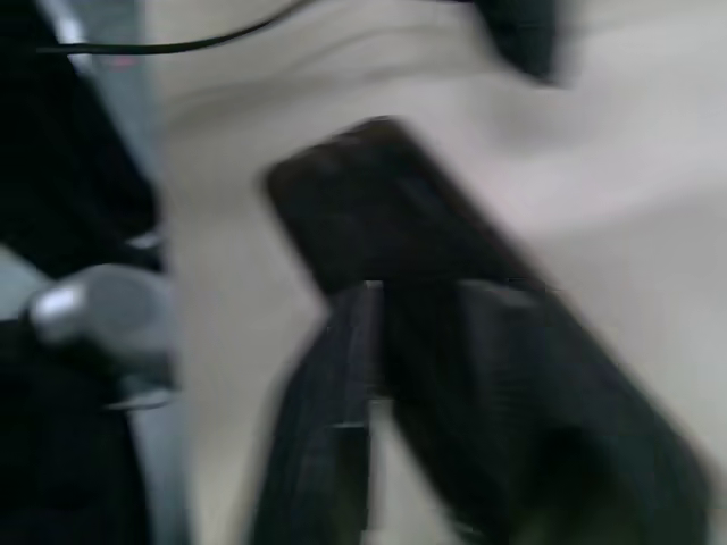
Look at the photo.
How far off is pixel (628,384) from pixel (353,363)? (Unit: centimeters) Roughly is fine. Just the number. 4
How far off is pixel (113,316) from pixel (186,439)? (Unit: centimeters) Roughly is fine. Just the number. 26
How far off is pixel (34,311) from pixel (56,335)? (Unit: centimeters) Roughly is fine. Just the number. 4
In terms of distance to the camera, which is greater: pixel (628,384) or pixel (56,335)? pixel (56,335)
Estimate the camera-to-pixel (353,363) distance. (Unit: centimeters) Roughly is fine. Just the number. 7
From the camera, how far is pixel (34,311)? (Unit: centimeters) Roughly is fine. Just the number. 41
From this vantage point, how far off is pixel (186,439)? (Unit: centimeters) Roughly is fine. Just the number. 19
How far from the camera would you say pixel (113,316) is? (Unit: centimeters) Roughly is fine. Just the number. 40
